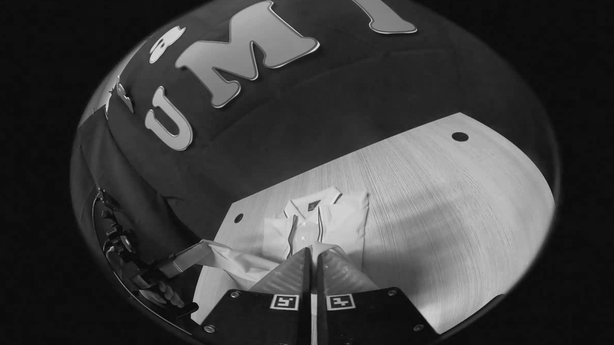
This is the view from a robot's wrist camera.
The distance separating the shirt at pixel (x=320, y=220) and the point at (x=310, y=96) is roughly 35.6cm.
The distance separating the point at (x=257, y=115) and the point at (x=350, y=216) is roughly 39.4cm.
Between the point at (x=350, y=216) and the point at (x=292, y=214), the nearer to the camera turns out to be the point at (x=350, y=216).
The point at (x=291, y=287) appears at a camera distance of 7.6cm.
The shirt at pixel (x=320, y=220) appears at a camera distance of 34.2cm.
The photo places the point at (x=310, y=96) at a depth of 39.8cm.
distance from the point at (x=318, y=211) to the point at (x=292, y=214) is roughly 8.3cm
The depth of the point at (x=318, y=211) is 36.6cm.
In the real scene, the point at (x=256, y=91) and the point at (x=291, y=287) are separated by 47.5cm, point to point.
